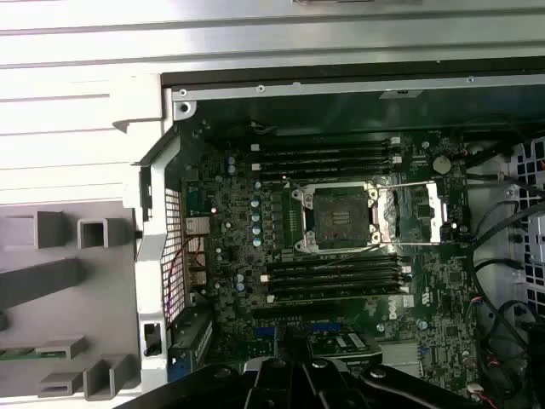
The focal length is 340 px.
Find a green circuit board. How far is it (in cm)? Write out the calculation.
Pixel: (224, 191)
Edges: (206, 273), (465, 260)
Size in pixels = √((465 - 206)² + (273 - 260)²) = 259 px
True size ≈ 28.2 cm
Distance from the camera = focal length · true size / size in pixels = 340 · 28.2 / 259 = 37.0 cm
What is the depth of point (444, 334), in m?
0.363
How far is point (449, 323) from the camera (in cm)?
36.4
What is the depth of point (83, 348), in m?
0.368
